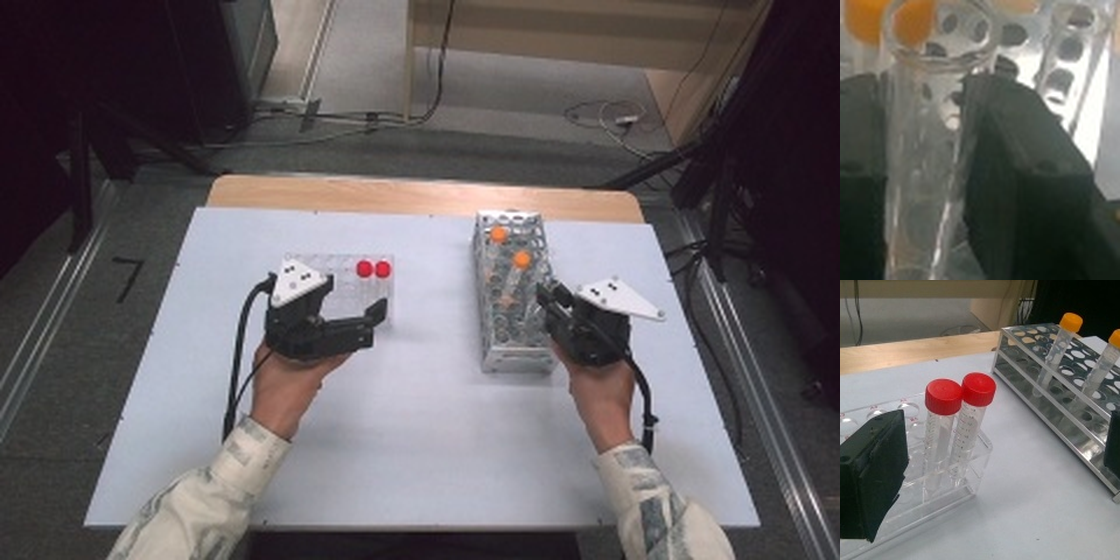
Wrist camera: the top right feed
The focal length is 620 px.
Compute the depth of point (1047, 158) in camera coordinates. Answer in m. 0.074 m
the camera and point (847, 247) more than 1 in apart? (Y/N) Y
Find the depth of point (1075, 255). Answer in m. 0.078 m
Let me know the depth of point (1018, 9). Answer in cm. 24.5 cm
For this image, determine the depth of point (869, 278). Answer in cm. 7.4 cm
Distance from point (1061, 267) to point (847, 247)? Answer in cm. 2.6 cm
